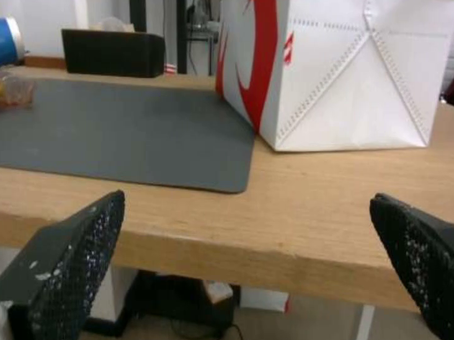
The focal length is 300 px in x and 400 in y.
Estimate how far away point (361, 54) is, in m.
0.314
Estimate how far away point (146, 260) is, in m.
0.198
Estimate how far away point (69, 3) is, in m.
0.767
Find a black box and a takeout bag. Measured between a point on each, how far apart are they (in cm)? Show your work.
Black box: pixel (109, 53), depth ~ 72.7 cm
Takeout bag: pixel (332, 48), depth ~ 30.3 cm
Gap in the image plane ~ 40.4 cm
Depth gap = 72.7 - 30.3 = 42.4 cm
Distance = sqrt(gap in the image plane**2 + depth gap**2) = sqrt(40.4**2 + 42.4**2) = 58.6 cm
